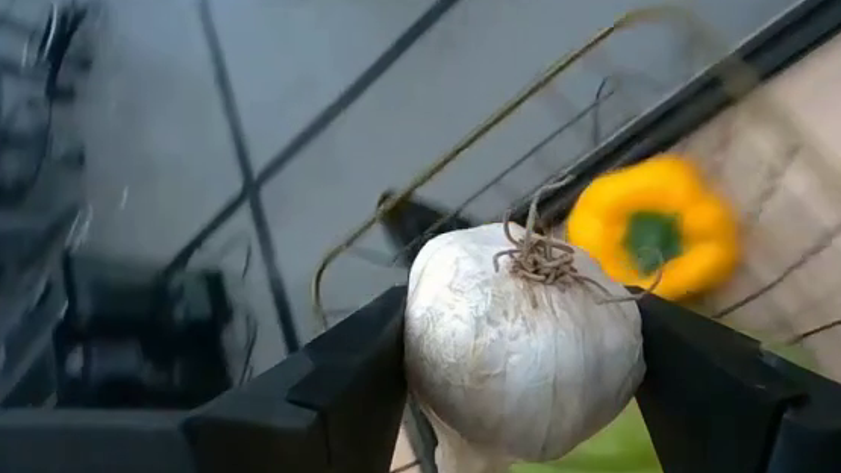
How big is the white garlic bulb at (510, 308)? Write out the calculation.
True size ≈ 4.6 cm
Opposite edges: (482, 226), (561, 455)
Apparent size = √((561 − 482)² + (455 − 226)²) = 242 px
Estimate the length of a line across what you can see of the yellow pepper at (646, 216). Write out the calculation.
True size ≈ 7.2 cm
Opposite edges: (601, 176), (722, 282)
Apparent size = √((722 − 601)² + (282 − 176)²) = 161 px
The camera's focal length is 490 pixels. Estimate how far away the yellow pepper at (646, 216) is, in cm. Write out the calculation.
Depth = focal length × true size / apparent size = 490 × 7.2 / 161 = 21.9 cm
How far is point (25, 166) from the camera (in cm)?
305.2
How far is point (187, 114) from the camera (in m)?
2.318
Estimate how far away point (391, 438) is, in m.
0.088
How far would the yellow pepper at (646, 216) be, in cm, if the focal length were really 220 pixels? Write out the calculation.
Depth = focal length × true size / apparent size = 220 × 7.2 / 161 = 9.8 cm
